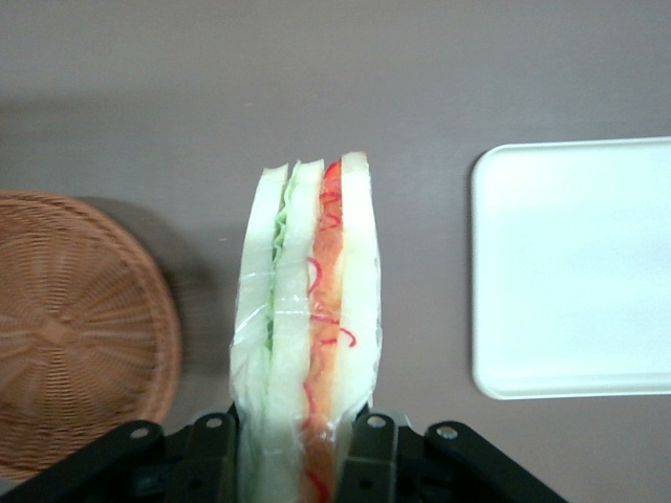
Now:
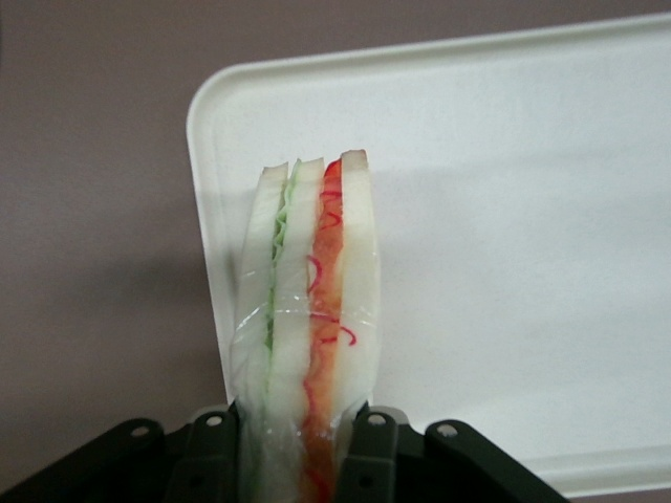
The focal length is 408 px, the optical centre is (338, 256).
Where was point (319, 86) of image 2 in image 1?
[541, 154]
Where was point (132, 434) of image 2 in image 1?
on the gripper
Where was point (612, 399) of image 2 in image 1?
out of view
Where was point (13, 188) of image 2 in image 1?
hidden
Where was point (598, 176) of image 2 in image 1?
out of view
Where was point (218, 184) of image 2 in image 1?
[479, 203]
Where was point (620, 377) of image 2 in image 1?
out of view
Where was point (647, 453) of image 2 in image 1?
out of view
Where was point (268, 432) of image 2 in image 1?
moved
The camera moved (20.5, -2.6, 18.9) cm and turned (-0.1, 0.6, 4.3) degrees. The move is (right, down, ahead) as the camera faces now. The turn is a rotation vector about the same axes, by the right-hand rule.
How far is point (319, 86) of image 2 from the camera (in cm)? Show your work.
Same point in image 1: (541, 154)
Lens distortion: small
Corrected for the turn = (541, 154) rotated by (0.1, -0.6, -4.3) degrees = (528, 139)
Disparity in x = 528 - 319 = 209 px
Pixels from centre = 528 - 338 = 190 px
Depth = (focal length * move right - pixels from centre * move ahead) / disparity = (408 * 20.5 - 190 * 18.9) / 209 = (8364 - 3591) / 209 = 4773 / 209 = 22.8 cm
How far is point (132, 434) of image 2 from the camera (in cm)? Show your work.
Same point in image 1: it moves with the camera, so can't triangulate
Depth by eye ~ 10.7 cm
